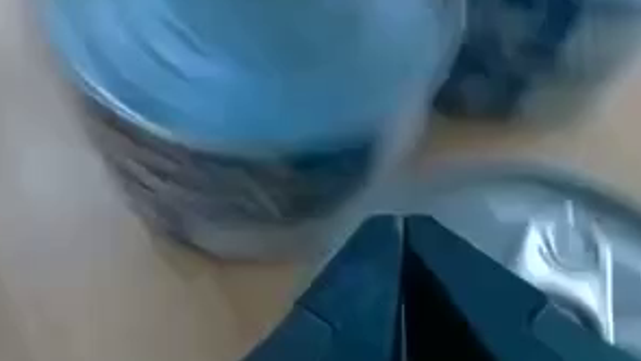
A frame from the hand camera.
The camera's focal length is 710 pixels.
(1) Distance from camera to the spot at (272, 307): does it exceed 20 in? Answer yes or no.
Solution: No
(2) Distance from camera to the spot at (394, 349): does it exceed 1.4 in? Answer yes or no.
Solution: Yes
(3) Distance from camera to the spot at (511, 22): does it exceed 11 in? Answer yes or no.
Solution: No
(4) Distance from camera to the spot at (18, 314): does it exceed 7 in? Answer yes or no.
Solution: Yes
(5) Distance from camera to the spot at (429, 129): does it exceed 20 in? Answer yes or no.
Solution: No
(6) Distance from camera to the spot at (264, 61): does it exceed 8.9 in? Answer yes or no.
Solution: No
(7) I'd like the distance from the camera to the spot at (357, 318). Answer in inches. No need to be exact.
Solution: 3
